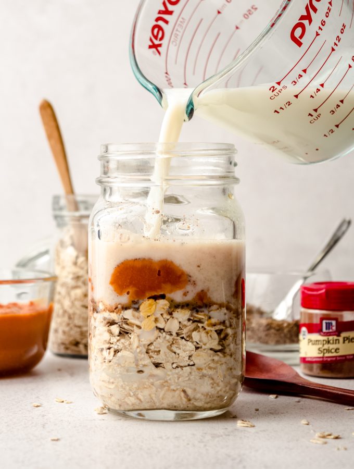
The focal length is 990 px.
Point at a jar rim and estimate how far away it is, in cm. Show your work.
Position in the image: (165, 149)
Edges: (101, 151), (235, 149)
Apparent size = sqrt((235 - 101)^2 + (151 - 149)^2) = 134 px
Actual size ≈ 6.5 cm
Depth = focal length * actual size / apparent size = 990 * 6.5 / 134 = 48.0 cm
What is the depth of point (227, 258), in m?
0.475
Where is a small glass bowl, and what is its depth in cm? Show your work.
Position in the image: (264, 310)
Edges: (268, 355), (281, 272)
Apparent size = sqrt((281 - 268)^2 + (355 - 272)^2) = 84 px
Actual size ≈ 5.3 cm
Depth = focal length * actual size / apparent size = 990 * 5.3 / 84 = 62.5 cm
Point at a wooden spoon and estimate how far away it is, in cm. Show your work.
Position in the image: (62, 168)
Edges: (43, 99), (84, 250)
Apparent size = sqrt((84 - 43)^2 + (250 - 99)^2) = 156 px
Actual size ≈ 10.1 cm
Depth = focal length * actual size / apparent size = 990 * 10.1 / 156 = 64.1 cm
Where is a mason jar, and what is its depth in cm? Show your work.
Position in the image: (167, 281)
Edges: (165, 418), (167, 145)
Apparent size = sqrt((167 - 165)^2 + (418 - 145)^2) = 273 px
Actual size ≈ 13.1 cm
Depth = focal length * actual size / apparent size = 990 * 13.1 / 273 = 47.5 cm
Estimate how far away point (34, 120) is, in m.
0.765
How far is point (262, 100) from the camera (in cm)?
47.3
